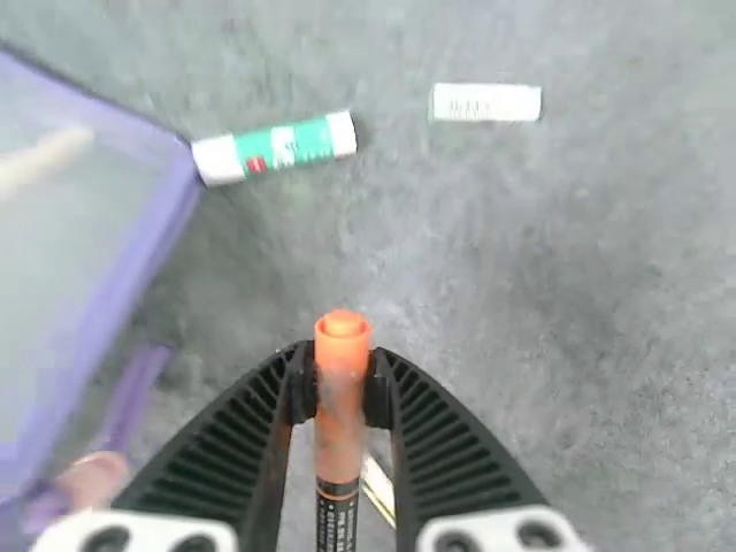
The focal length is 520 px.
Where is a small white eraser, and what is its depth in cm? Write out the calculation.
Pixel: (485, 102)
Edge pixels: (429, 102), (542, 102)
Size in the image = 542 - 429 = 113 px
True size ≈ 6.9 cm
Distance = focal length × true size / size in the image = 520 × 6.9 / 113 = 31.8 cm
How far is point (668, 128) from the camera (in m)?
0.325
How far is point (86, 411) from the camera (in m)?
0.270
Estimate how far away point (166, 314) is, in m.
0.278
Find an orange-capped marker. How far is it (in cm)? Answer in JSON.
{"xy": [339, 461], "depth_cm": 13.5}
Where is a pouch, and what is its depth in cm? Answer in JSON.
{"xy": [69, 254], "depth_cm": 27.3}
